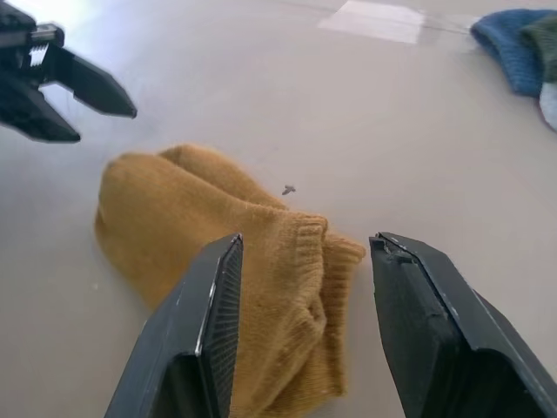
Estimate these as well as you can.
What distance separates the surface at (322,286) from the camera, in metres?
~0.152 metres
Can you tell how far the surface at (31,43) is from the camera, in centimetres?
~20.8 centimetres
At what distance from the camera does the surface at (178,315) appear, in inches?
~2.5 inches
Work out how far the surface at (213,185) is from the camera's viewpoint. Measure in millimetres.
~189 millimetres
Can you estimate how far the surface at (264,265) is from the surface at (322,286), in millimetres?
~28 millimetres
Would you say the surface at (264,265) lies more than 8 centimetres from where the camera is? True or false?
true
